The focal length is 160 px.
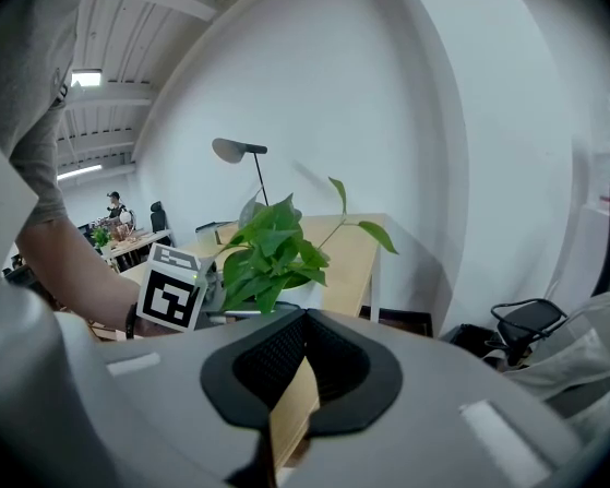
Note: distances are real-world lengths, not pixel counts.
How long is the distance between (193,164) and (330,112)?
1.528 metres

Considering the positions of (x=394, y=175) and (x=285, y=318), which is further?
(x=394, y=175)

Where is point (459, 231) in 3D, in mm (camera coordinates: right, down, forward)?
(610, -35, 504)

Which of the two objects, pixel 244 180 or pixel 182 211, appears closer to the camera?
pixel 244 180

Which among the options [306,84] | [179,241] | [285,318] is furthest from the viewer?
[179,241]

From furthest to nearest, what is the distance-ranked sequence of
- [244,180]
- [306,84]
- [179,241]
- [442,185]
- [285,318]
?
[179,241], [244,180], [306,84], [442,185], [285,318]

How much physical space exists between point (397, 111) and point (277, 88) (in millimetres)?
732

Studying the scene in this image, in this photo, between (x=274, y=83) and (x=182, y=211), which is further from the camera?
(x=182, y=211)

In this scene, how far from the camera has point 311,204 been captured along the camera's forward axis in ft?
3.217

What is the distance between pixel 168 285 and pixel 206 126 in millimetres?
1686

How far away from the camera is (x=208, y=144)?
1.230 meters

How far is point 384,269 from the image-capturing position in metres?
0.905

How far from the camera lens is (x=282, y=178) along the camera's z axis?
1.010 m

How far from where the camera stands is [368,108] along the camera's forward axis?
24.40 inches

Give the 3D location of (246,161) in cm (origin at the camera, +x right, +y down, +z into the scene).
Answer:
(-44.4, -61.3, 110.0)

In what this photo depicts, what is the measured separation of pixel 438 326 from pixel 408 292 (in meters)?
0.264

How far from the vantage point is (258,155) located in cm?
102.7

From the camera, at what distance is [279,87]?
2.492 ft

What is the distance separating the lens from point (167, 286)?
14.6 centimetres

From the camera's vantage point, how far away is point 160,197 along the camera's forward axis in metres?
2.252

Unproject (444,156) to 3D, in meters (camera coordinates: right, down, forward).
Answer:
(0.636, -0.383, 0.547)

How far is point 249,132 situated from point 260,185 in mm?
394
